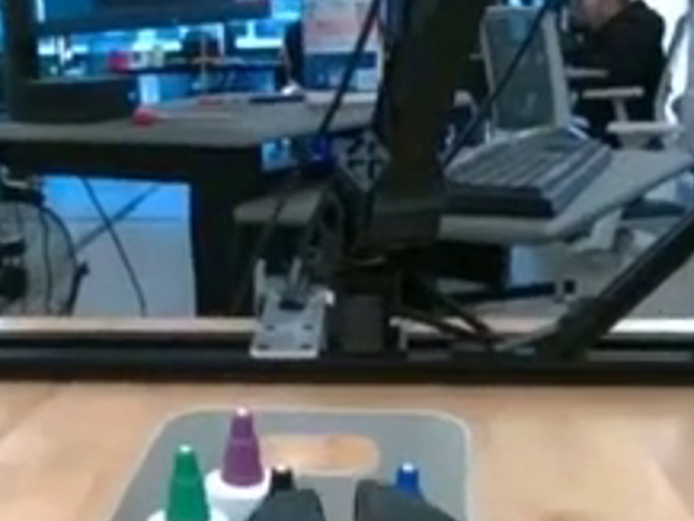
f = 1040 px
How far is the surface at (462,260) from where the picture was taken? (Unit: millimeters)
The depth is 1066 mm.

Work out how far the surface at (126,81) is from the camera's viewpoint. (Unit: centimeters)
I'd say 132 cm.

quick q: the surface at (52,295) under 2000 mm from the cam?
Nope.

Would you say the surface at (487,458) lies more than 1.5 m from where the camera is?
Nope.

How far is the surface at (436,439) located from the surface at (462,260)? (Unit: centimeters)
60 cm or so.

